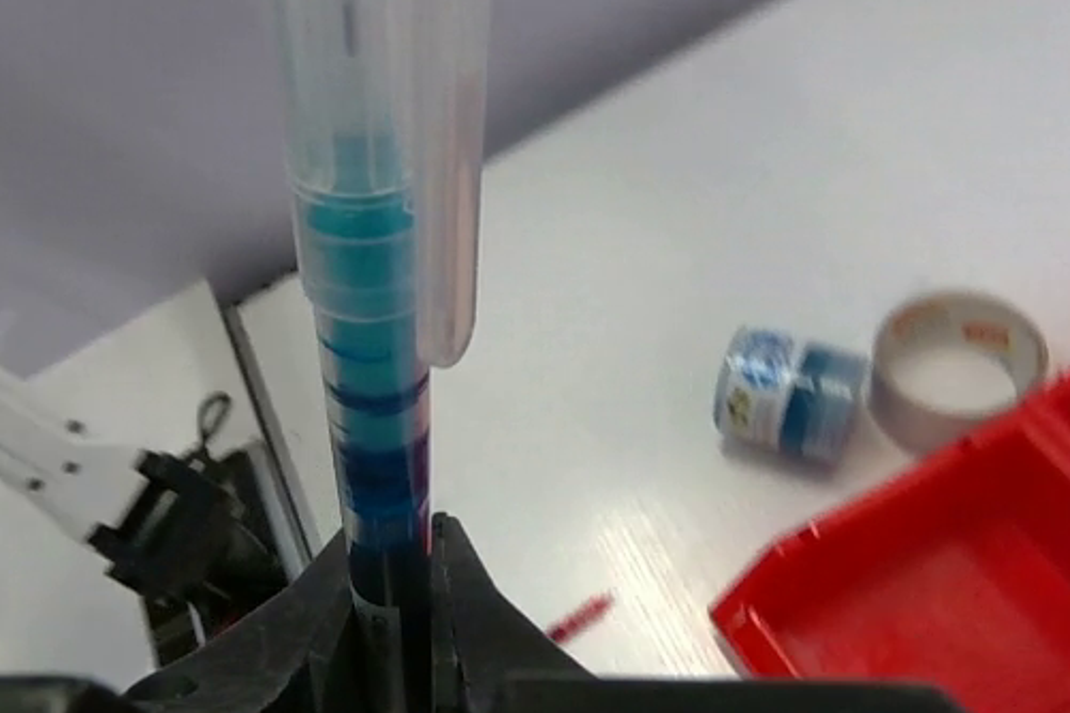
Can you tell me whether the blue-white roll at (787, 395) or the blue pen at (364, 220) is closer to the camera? The blue pen, by the look of it.
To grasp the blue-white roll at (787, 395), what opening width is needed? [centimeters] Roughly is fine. 7 centimeters or so.
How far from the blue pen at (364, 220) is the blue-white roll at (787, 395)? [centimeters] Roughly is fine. ~45 centimeters
